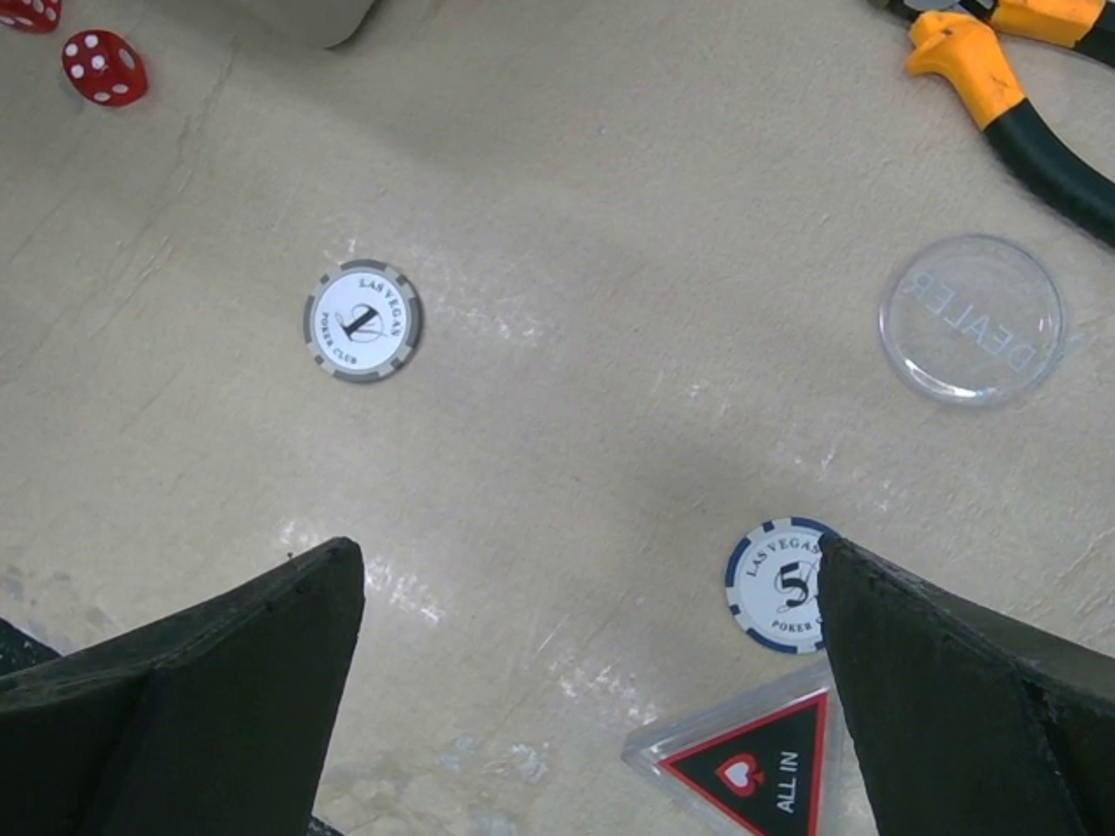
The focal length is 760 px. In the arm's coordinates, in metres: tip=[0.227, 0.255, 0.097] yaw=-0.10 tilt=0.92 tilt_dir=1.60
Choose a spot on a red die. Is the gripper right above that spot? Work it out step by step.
Red die: pixel (98, 56)
Spot straight below the gripper: (636, 539)
Error right in the picture ≈ -0.173 m
Error up in the picture ≈ 0.156 m
Picture right, in the arm's axes = (cos(yaw), sin(yaw)) = (cos(-0.10), sin(-0.10)) = (0.995, -0.100)
Picture up, in the arm's axes = (-sin(yaw), cos(yaw)) = (0.100, 0.995)
Move = error right × picture right + error up × picture up = -0.173 × (0.995, -0.100) + 0.156 × (0.100, 0.995) = (-0.157, 0.173) m
Target = tip + move = (0.227, 0.255) + (-0.157, 0.173) = (0.070, 0.428) m
Distance to move = √((-0.157)² + 0.173²) = 0.234 m
Lined up (within 0.02 m)? 0.234 ≥ 0.02, so no
